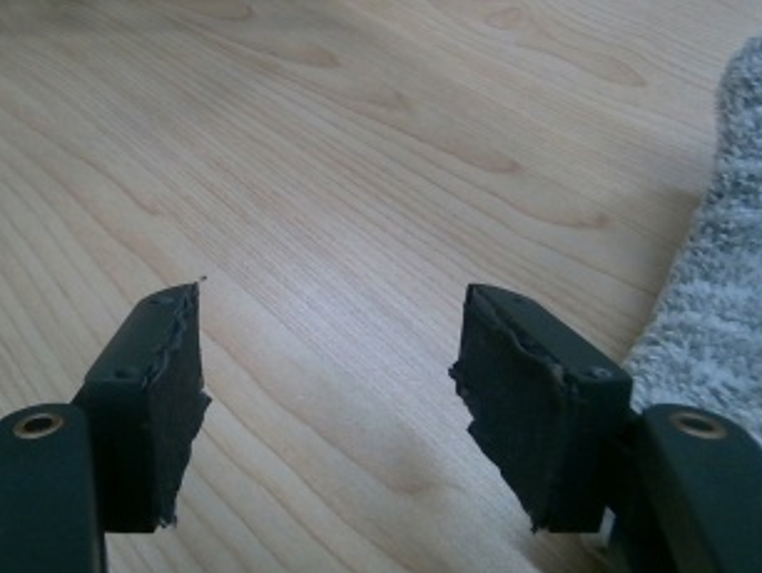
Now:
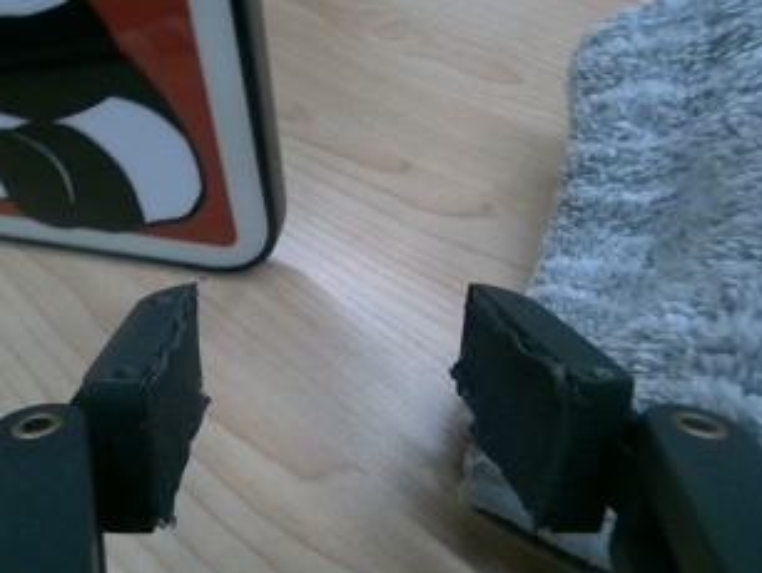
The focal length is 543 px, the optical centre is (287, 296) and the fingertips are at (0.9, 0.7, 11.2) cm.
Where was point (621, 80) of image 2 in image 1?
out of view
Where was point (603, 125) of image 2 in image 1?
out of view
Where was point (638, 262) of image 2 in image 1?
out of view
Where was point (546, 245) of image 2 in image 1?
[681, 267]
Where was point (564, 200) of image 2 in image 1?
[709, 221]
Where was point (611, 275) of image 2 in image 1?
out of view
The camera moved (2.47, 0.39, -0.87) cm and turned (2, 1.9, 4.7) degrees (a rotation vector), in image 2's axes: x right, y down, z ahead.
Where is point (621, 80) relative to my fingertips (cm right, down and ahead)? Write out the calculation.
Same point in image 1: out of view, so can't triangulate
Depth ≈ 14.5 cm
Right of the camera = (x - centre x) · depth / focal length = (621 - 287) · 14.5 / 543 = 8.9 cm
Down from the camera = (y - centre y) · depth / focal length = (80 - 296) · 14.5 / 543 = -5.8 cm
From the fingertips = (right, down, depth) - fingertips = (8.9, -5.8, 14.5) - (0.9, 0.7, 11.2) = (8.0, -6.5, 3.3) cm
Would the fingertips close on that exact spot? no
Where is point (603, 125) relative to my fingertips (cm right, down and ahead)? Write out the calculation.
Same point in image 1: out of view, so can't triangulate
Depth ≈ 14.6 cm
Right of the camera = (x - centre x) · depth / focal length = (603 - 287) · 14.6 / 543 = 8.5 cm
Down from the camera = (y - centre y) · depth / focal length = (125 - 296) · 14.6 / 543 = -4.6 cm
From the fingertips = (right, down, depth) - fingertips = (8.5, -4.6, 14.6) - (0.9, 0.7, 11.2) = (7.6, -5.3, 3.4) cm
Would the fingertips close on that exact spot? no
